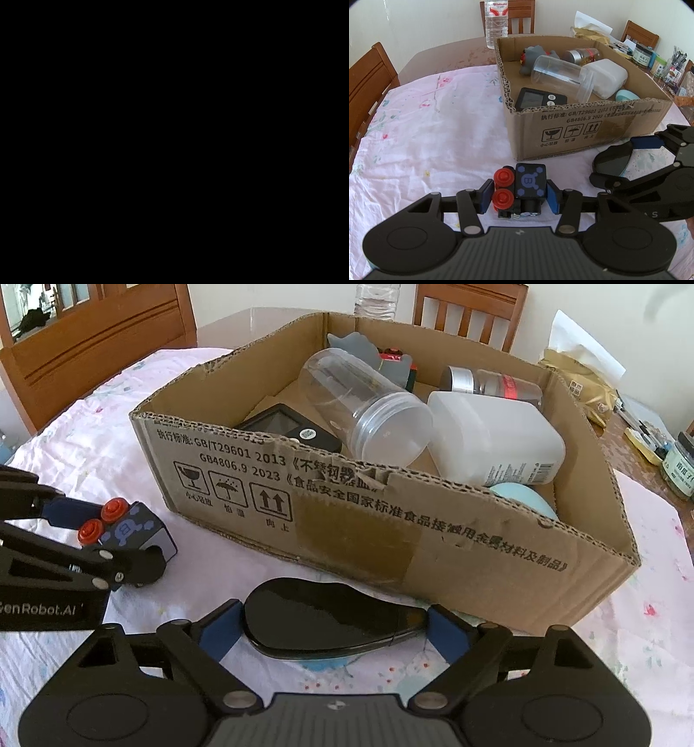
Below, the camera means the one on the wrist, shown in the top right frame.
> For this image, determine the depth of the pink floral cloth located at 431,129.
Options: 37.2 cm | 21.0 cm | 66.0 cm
21.0 cm
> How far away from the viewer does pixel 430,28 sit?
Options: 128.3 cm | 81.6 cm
81.6 cm
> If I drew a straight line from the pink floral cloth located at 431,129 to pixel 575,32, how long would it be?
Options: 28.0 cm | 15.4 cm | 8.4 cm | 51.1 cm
51.1 cm
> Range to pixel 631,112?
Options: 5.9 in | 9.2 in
5.9 in
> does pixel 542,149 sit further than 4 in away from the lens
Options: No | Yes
Yes
